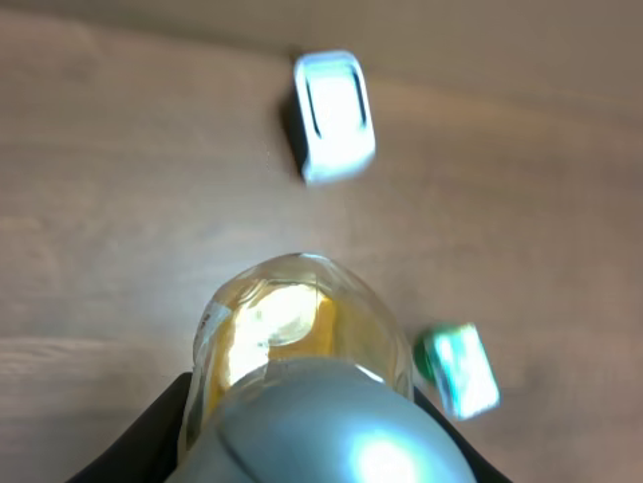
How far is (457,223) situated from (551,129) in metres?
0.28

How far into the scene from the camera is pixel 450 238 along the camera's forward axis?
621 millimetres

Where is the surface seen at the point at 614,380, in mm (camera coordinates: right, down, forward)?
(423, 201, 657)

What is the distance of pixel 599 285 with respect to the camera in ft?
2.29

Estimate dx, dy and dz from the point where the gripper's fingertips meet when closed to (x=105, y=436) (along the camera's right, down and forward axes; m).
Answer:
(-0.202, 0.156, 0.311)

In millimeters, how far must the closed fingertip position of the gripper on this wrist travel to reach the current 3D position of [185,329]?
395

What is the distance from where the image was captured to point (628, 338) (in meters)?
0.69

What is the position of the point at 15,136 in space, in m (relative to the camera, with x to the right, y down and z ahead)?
(-0.334, -0.115, 0.448)

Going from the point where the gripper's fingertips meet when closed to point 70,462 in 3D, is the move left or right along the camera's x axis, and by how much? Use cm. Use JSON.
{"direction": "left", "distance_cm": 22.9}

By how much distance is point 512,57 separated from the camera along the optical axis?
728 mm

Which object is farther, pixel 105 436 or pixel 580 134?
pixel 580 134

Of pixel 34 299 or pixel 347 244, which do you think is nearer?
pixel 34 299

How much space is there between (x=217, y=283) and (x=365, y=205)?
0.727ft

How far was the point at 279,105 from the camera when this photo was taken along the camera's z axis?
57.9 cm

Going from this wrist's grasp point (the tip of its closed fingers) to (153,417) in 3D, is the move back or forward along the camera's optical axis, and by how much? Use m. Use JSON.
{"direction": "back", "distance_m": 0.025}

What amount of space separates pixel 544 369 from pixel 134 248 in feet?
1.83

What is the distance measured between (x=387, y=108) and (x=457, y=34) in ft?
0.52

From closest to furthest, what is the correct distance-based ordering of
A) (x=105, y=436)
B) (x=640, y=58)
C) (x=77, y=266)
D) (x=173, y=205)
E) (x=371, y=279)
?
(x=105, y=436), (x=77, y=266), (x=173, y=205), (x=371, y=279), (x=640, y=58)

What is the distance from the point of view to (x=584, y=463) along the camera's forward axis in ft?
1.97

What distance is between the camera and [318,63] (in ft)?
1.65

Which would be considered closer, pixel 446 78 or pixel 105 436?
pixel 105 436

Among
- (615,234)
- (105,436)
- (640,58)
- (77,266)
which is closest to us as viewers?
(105,436)

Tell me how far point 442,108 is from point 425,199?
164 millimetres

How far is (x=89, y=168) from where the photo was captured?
0.47 metres

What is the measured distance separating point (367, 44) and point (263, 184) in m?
0.27

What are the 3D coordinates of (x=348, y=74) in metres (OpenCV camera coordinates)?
(0.032, -0.198, 0.519)

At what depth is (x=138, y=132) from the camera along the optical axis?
1.639 ft
